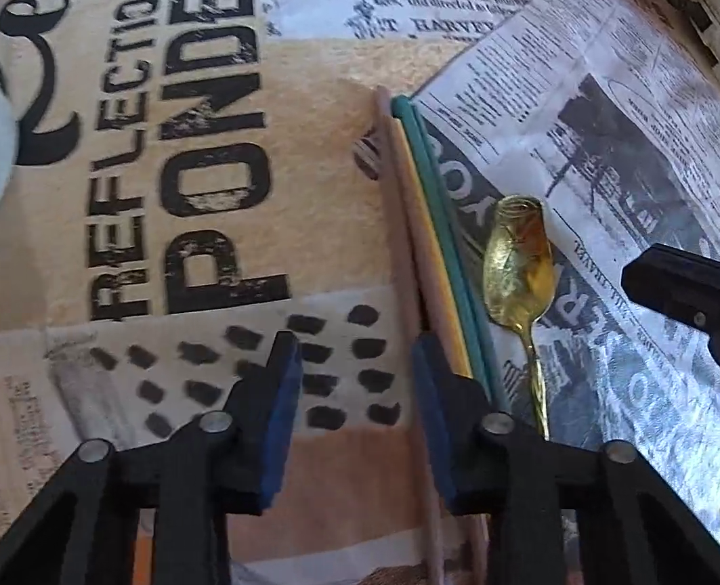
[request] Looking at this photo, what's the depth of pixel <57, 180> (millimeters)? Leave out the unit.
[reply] 124
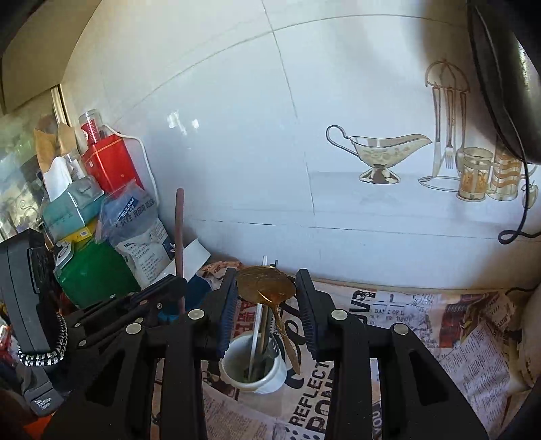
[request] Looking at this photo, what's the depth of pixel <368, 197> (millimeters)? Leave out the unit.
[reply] 260
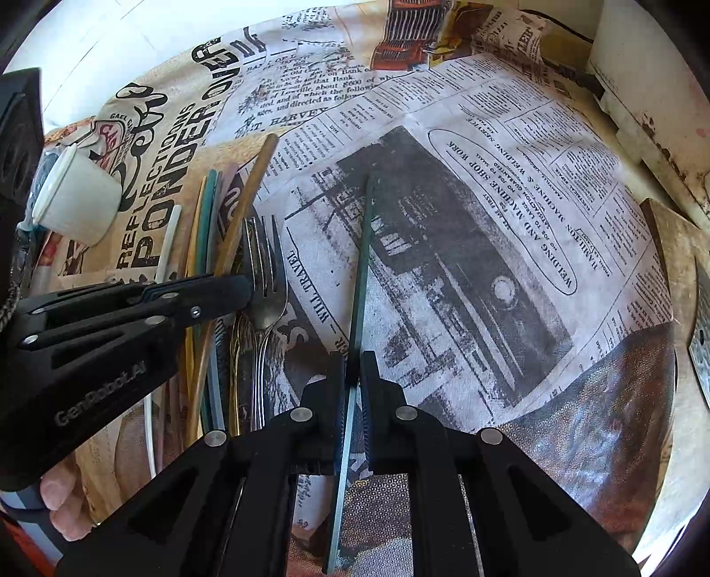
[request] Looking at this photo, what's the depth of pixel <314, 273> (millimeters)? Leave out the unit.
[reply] 141
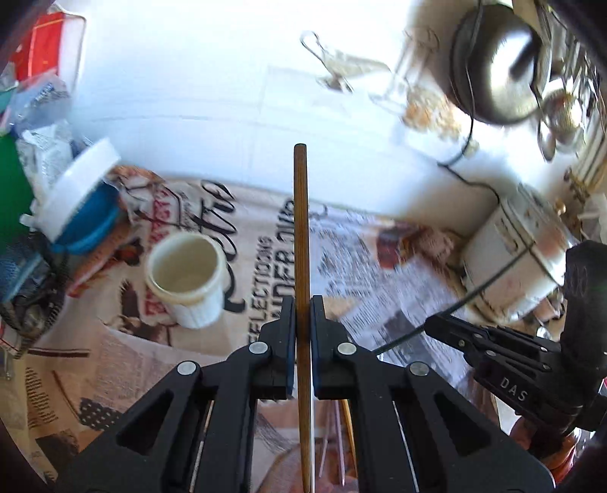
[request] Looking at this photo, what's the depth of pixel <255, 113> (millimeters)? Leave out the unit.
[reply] 304
